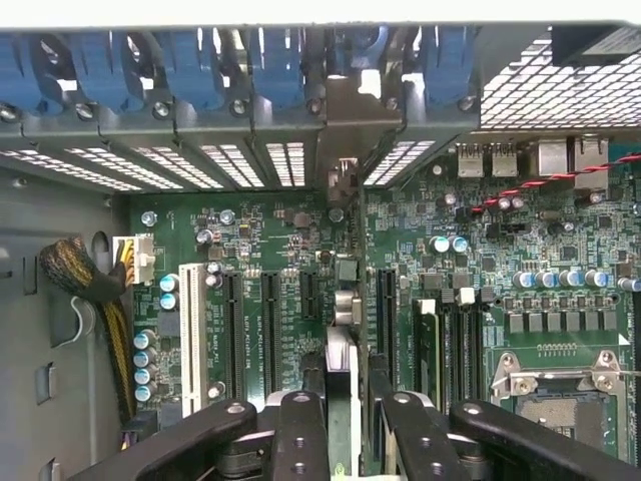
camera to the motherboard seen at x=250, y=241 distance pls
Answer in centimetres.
Somewhere near 21.3 centimetres.
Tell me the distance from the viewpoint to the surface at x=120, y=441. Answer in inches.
The surface at x=120, y=441 sits about 8.1 inches away.
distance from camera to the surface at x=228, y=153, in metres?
0.131 metres.
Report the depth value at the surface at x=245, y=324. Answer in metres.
0.212 metres from the camera.
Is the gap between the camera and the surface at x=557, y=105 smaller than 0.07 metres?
nope
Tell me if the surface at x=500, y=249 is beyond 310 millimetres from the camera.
nope
